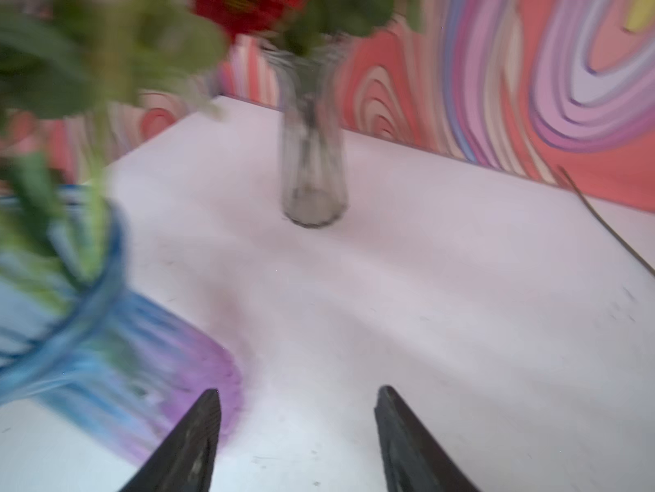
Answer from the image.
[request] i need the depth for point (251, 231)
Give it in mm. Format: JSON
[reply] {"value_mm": 407}
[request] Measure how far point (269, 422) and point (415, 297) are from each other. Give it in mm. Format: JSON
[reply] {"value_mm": 206}
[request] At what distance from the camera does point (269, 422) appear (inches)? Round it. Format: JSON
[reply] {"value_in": 10}
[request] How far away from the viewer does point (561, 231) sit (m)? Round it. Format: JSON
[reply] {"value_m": 0.41}
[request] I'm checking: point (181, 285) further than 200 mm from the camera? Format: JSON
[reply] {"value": true}
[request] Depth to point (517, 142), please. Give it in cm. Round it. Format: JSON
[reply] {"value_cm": 48}
